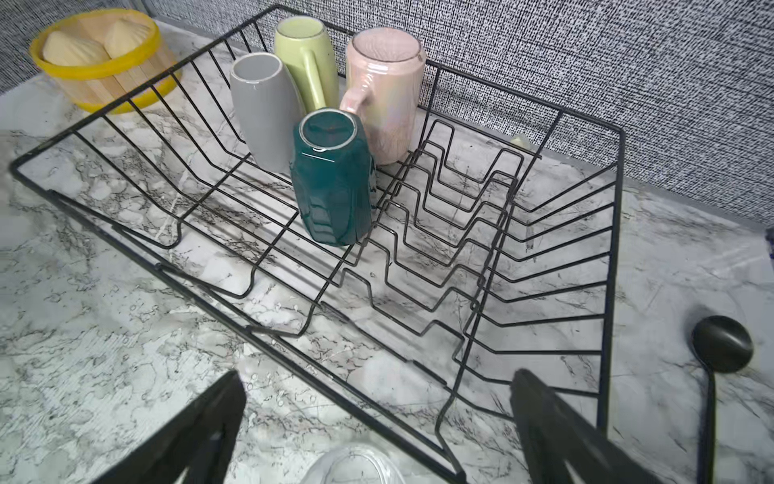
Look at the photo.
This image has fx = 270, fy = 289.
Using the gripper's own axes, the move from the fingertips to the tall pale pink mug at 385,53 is 1 cm to the right, 12 cm up and 25 cm forward.
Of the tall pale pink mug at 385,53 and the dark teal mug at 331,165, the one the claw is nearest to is the dark teal mug.
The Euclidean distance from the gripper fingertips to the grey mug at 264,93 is 28 cm.
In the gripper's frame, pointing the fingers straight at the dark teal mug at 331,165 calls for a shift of 4 cm to the left and 4 cm up.
